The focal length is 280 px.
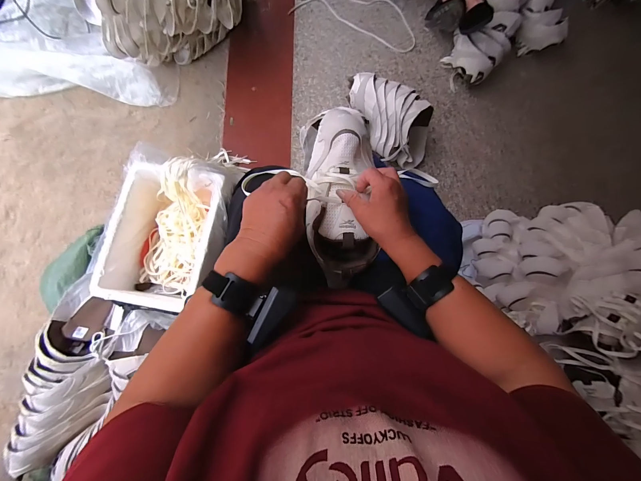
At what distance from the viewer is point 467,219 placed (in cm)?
91.5

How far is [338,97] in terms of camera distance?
0.940 metres

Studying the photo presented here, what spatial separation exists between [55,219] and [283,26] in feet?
3.167

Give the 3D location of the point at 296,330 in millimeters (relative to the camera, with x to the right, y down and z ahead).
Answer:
(-27, 102, 314)

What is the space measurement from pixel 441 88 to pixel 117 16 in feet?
3.270

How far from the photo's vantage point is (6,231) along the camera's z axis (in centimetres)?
83.6

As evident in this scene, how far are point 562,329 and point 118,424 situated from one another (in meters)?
0.789

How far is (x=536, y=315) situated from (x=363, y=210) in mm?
566

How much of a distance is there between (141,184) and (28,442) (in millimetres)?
652

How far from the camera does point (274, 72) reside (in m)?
0.916

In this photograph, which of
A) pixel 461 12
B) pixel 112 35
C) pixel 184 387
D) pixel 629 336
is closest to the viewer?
pixel 184 387

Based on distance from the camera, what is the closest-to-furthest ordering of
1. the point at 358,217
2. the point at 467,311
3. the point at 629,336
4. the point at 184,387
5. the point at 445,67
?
the point at 184,387, the point at 467,311, the point at 358,217, the point at 629,336, the point at 445,67

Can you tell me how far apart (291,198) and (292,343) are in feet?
0.532

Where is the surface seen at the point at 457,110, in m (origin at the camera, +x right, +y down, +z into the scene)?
(0.496, -0.469, 0.996)

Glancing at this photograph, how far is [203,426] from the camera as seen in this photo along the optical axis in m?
0.198

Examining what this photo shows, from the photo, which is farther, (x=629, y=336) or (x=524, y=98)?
(x=524, y=98)

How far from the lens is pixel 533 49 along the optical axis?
1025mm

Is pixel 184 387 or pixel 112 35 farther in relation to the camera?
pixel 112 35

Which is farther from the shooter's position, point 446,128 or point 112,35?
point 446,128

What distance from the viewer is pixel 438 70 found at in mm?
1009

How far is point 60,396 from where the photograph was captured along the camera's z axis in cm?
65.0

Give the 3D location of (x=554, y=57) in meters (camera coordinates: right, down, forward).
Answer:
(0.897, -0.702, 1.058)

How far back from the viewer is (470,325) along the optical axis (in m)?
0.304
